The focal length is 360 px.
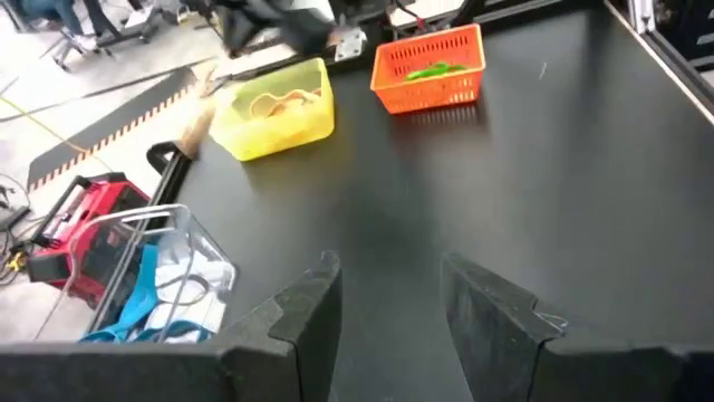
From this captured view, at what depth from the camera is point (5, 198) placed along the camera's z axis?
269.7cm

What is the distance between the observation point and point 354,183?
0.482m

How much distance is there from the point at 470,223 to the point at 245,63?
24.95 inches

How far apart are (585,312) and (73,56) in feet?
19.204

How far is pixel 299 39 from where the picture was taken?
1.099 ft

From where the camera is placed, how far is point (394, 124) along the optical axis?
52.9 cm

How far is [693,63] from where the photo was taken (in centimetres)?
62.7

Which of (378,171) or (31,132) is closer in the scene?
(378,171)

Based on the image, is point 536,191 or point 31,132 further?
point 31,132

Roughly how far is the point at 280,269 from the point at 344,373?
14.9cm

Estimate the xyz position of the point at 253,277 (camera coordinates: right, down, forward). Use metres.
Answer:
(-0.129, 0.088, 0.437)

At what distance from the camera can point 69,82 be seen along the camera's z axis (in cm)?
400.4

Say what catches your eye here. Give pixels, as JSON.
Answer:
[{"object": "yellow basket", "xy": [279, 108]}]

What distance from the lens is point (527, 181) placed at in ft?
1.317

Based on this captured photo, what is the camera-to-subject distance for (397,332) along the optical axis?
34.5 cm

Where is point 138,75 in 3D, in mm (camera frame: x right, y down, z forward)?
(-2169, -1267, 3510)

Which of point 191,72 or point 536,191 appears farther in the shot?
point 191,72

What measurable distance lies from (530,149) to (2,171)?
410.8cm
